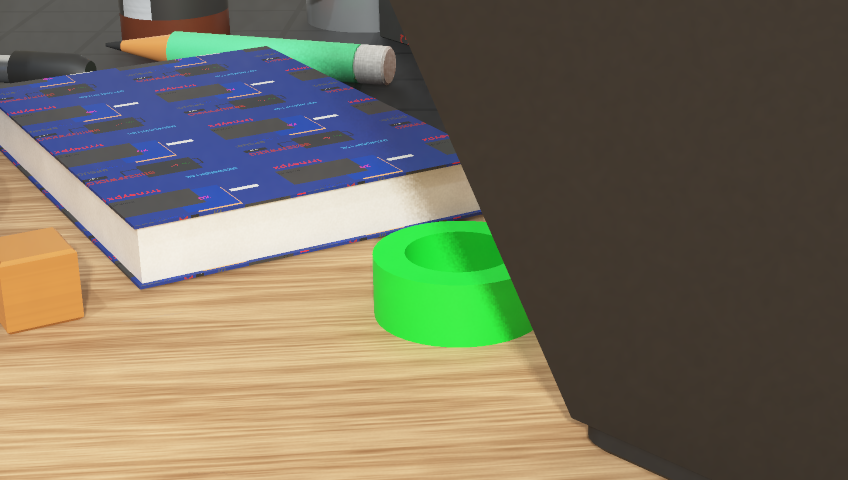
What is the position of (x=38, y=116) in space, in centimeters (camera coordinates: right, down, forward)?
(-14.7, -4.7, 55.3)

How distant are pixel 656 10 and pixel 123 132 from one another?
1.109 ft

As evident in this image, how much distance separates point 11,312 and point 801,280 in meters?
0.250

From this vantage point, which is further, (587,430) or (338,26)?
(338,26)

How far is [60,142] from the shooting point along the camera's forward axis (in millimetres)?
522

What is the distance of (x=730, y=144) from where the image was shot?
0.238 m

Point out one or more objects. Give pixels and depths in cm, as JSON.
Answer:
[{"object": "marker", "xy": [310, 53], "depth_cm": 66.5}, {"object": "plug", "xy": [41, 65], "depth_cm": 65.5}]

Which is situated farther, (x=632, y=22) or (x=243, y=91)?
(x=243, y=91)

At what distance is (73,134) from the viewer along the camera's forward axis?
20.88 inches

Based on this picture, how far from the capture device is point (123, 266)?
0.463 metres

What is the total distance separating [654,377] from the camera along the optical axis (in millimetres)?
311

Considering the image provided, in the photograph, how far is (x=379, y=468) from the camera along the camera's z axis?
0.348 m

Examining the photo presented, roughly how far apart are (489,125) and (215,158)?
232 mm

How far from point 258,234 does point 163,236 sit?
0.032 m

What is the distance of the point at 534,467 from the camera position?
1.137 feet

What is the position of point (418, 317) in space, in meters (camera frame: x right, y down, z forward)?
(-0.002, 0.022, 0.409)

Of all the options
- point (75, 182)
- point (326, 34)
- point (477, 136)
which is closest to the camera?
point (477, 136)

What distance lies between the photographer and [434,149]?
50.6 centimetres
